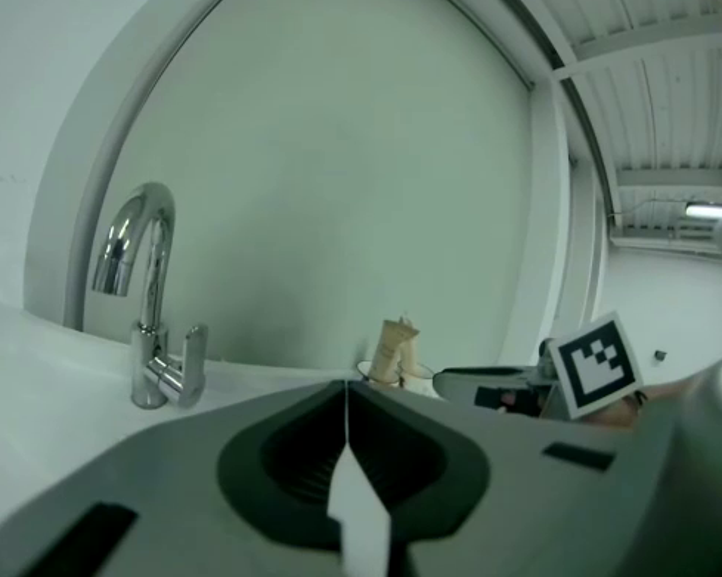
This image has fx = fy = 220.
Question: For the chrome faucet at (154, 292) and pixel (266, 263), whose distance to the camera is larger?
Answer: pixel (266, 263)

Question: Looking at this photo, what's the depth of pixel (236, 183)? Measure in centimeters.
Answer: around 38.4 centimeters

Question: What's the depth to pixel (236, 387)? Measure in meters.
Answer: around 0.301 meters

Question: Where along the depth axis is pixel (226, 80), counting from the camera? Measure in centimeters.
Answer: around 31.8 centimeters

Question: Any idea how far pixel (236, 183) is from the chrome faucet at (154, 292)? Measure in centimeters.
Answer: around 29.6 centimeters

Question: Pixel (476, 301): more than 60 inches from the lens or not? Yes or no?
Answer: no

